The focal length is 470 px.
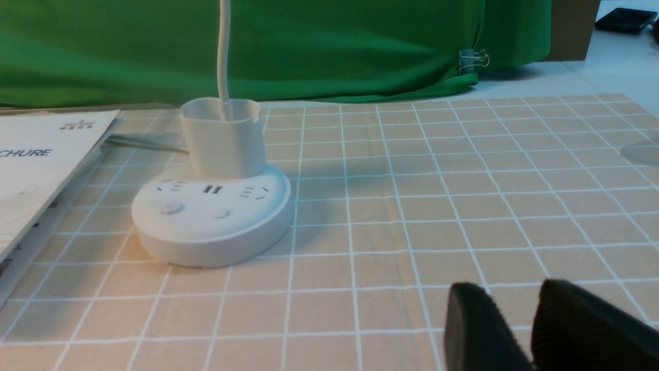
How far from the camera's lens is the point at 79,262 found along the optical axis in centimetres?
37.8

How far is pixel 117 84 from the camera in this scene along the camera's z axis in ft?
2.03

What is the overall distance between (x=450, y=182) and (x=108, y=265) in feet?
1.03

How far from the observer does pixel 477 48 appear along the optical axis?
62.5 cm

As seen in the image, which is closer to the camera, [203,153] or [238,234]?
[238,234]

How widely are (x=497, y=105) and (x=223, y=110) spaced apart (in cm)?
36.8

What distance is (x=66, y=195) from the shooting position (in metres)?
0.46

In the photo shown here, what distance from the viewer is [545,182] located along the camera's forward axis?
455mm

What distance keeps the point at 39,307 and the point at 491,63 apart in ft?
1.98

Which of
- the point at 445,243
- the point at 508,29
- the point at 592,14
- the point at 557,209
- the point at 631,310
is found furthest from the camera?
the point at 592,14

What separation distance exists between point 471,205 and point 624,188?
0.15 meters

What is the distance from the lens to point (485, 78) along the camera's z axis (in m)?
0.68

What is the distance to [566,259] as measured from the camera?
0.36 meters

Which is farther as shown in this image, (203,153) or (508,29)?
(508,29)

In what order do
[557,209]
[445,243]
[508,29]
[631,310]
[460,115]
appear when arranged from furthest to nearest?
[508,29]
[460,115]
[557,209]
[445,243]
[631,310]

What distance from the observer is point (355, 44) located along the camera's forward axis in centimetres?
60.9

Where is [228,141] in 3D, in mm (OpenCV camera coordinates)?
(-86, -41, 399)

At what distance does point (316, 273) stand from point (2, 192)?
273 millimetres

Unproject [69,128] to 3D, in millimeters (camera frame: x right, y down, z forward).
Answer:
(-268, -63, 484)

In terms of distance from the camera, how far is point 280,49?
1.997 feet

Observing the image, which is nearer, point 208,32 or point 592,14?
point 208,32

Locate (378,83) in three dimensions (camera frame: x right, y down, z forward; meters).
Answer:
(0.067, -0.143, 0.631)

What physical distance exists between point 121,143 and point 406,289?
38.2 cm
